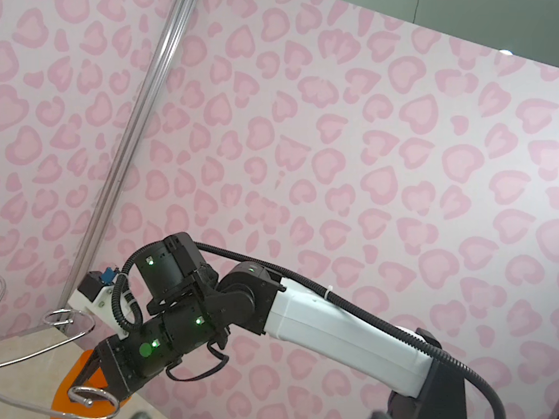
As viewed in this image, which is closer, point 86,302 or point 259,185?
point 86,302

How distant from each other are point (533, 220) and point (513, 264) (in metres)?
0.083

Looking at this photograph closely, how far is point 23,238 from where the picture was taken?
77.1 cm

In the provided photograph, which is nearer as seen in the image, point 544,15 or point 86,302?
point 86,302

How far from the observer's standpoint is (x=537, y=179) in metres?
0.727

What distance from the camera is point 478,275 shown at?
744 mm

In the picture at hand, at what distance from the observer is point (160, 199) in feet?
3.026

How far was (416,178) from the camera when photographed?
78.6 cm

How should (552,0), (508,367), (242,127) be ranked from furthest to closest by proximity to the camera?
(552,0)
(242,127)
(508,367)

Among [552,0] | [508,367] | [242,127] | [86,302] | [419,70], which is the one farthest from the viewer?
[552,0]

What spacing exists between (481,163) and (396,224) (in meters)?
0.189

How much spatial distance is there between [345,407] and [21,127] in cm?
81.0

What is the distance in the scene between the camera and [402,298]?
2.552 feet

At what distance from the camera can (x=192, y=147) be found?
90.7cm

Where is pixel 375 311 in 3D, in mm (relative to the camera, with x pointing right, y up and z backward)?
(191, -194, -789)

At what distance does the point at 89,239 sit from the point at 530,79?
100.6 cm

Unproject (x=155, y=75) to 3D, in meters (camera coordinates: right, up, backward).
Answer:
(-0.301, 0.301, -0.907)

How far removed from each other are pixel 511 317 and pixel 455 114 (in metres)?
0.371

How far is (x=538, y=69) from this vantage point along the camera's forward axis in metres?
0.739

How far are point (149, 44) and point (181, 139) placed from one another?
0.216m

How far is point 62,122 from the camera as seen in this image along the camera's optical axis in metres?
0.752

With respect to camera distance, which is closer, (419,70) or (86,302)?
(86,302)

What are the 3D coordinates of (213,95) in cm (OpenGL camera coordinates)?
(-16.0, 25.0, -89.9)
